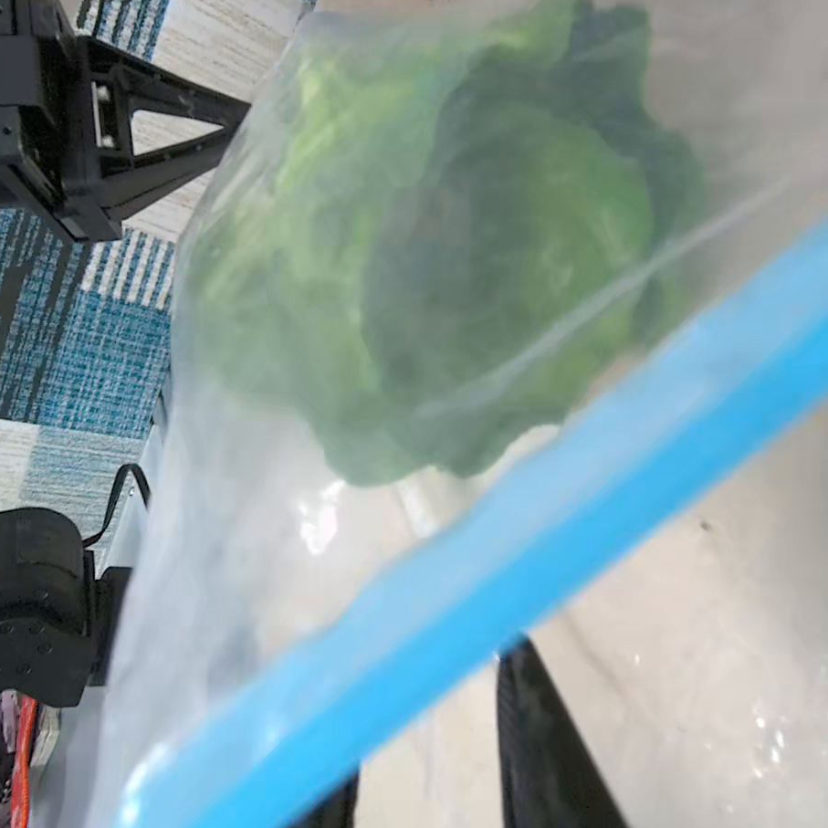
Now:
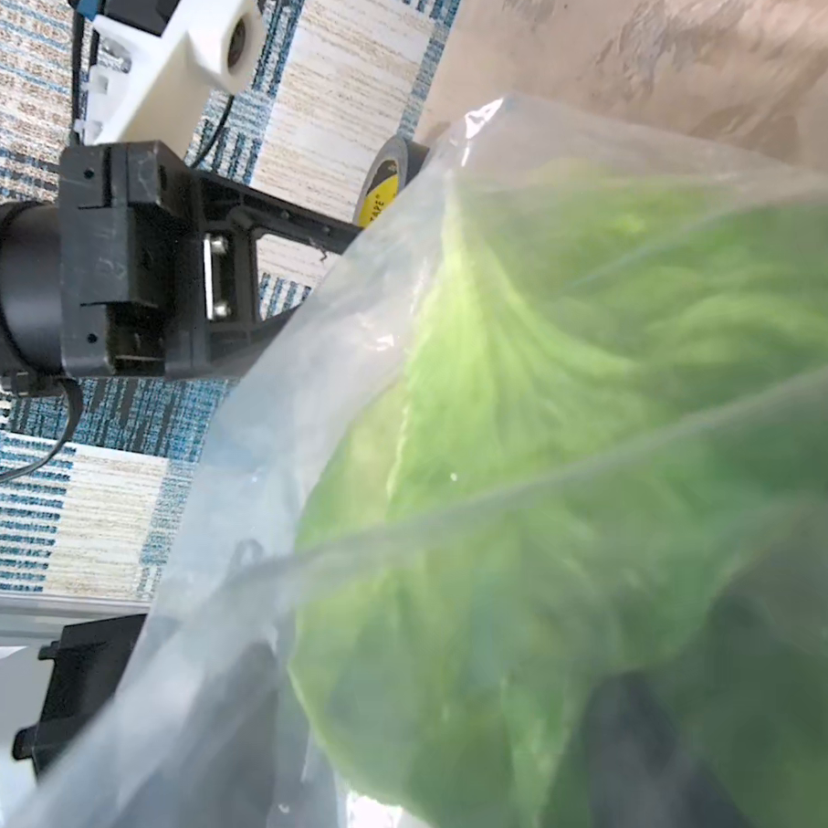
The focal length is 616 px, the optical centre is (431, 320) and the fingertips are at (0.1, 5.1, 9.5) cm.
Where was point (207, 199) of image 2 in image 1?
[91, 59]
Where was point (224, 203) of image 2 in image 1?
[106, 63]
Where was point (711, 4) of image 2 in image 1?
out of view
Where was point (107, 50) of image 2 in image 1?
out of view
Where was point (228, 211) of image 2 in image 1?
[110, 68]
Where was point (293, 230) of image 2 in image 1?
[164, 92]
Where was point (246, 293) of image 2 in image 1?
[127, 138]
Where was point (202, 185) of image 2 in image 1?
[87, 48]
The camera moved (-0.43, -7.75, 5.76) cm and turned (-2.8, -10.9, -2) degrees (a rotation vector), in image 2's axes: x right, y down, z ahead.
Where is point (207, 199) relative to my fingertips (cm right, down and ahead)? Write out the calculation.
In image 1: (91, 59)
Lens distortion: small, but non-square pixels can throw off triangulation
Depth ≈ 22.0 cm
Right of the camera ≈ -8.0 cm
Down from the camera ≈ -4.0 cm
Offset = (right, down, depth) − fingertips = (-8.0, -4.0, 22.0) − (0.1, 5.1, 9.5) = (-8.1, -9.1, 12.5) cm
Between the fingers? no
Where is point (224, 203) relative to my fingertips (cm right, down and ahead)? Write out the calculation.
In image 1: (106, 63)
Lens distortion: small, but non-square pixels can throw off triangulation
Depth ≈ 22.5 cm
Right of the camera ≈ -7.6 cm
Down from the camera ≈ -4.0 cm
Offset = (right, down, depth) − fingertips = (-7.6, -4.0, 22.5) − (0.1, 5.1, 9.5) = (-7.7, -9.1, 13.0) cm
Between the fingers? no
